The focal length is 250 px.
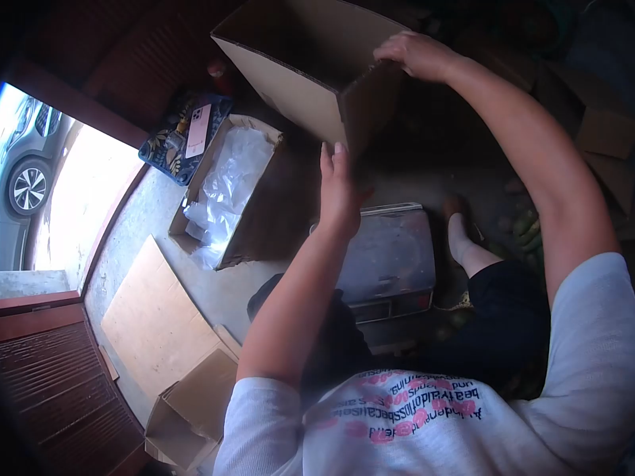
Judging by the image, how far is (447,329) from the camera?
0.64 meters

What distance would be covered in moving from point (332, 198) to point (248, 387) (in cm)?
24.6

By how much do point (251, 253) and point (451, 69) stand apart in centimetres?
65.8

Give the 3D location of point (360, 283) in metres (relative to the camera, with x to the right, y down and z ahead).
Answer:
(0.113, 0.119, 0.629)

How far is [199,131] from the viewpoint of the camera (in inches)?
23.58

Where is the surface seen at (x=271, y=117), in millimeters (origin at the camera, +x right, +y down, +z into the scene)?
(-177, -435, 804)

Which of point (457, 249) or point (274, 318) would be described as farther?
point (457, 249)

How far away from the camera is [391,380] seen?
27.9cm

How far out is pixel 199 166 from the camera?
542 mm

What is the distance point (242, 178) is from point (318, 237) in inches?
11.34

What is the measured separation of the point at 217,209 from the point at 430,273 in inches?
22.87

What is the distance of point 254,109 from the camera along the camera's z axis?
2.561 feet

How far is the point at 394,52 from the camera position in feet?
0.78

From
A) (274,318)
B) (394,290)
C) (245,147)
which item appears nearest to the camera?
(274,318)

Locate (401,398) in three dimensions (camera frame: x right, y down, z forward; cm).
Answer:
(9.4, 19.4, 23.4)

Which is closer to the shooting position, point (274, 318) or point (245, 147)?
point (274, 318)

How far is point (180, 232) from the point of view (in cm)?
55.9

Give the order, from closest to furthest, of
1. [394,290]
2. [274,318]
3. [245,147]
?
[274,318], [245,147], [394,290]

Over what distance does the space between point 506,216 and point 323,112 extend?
2.174 feet

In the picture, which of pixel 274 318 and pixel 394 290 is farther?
pixel 394 290

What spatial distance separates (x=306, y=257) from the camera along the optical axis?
0.29 m

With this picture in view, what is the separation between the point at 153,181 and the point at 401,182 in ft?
3.17

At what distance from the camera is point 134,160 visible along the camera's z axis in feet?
2.70
